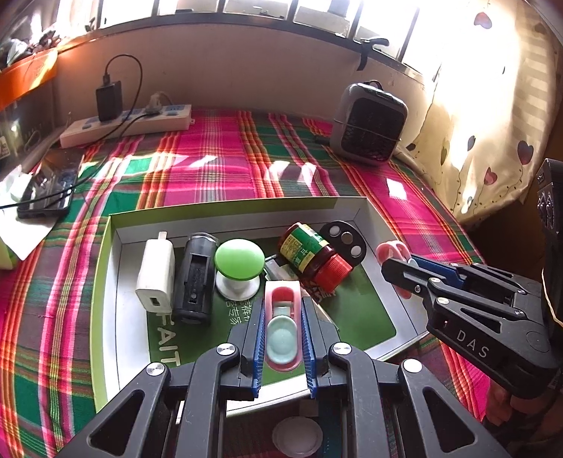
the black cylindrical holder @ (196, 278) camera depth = 14.2 centimetres
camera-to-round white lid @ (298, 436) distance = 9.1 centimetres
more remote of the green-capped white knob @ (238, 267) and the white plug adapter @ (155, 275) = the green-capped white knob
